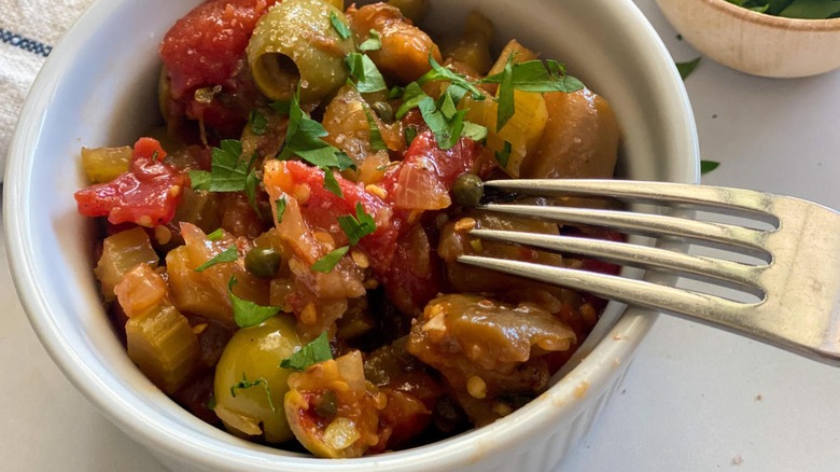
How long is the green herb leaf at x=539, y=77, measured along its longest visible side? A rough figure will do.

0.02 meters

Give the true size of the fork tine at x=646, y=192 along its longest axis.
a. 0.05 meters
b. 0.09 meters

a

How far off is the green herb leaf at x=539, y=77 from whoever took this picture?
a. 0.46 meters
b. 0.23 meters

b

